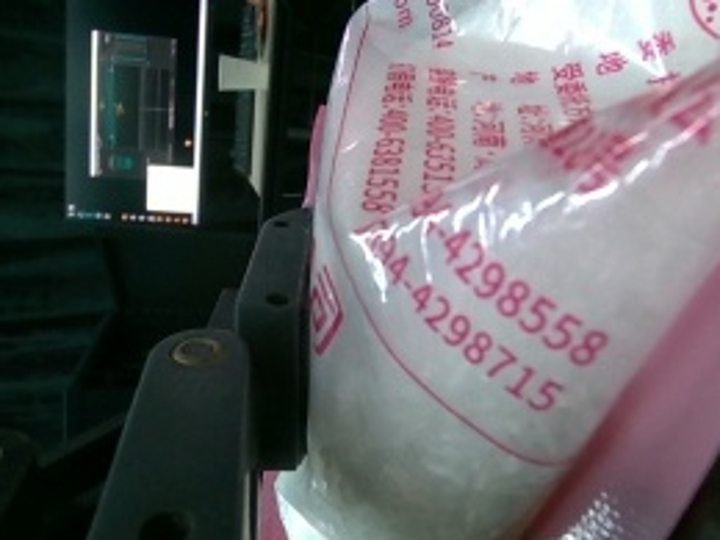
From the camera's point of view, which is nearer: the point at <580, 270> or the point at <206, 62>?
Of the point at <580, 270> and the point at <206, 62>, the one in front from the camera's view is the point at <580, 270>.
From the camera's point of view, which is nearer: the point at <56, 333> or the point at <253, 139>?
Of the point at <56, 333> and the point at <253, 139>, the one in front from the camera's view is the point at <253, 139>.
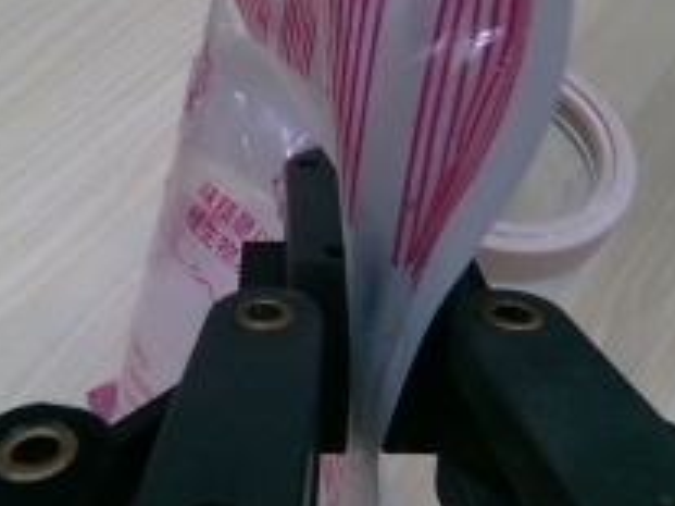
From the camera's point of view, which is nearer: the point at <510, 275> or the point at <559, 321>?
Of the point at <510, 275> and the point at <559, 321>, the one in front from the camera's view is the point at <559, 321>.
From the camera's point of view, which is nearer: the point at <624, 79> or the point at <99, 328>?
Of the point at <624, 79> and the point at <99, 328>, the one in front from the camera's view is the point at <99, 328>.
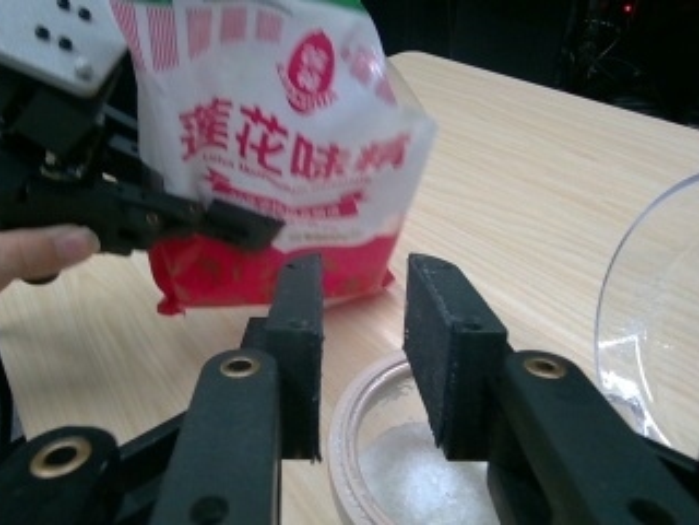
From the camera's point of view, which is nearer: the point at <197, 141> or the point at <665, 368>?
Of the point at <197, 141> and the point at <665, 368>, the one in front from the camera's view is the point at <197, 141>.
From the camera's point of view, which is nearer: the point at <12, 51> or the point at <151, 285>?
Of the point at <12, 51> and the point at <151, 285>, the one in front from the camera's view is the point at <12, 51>.
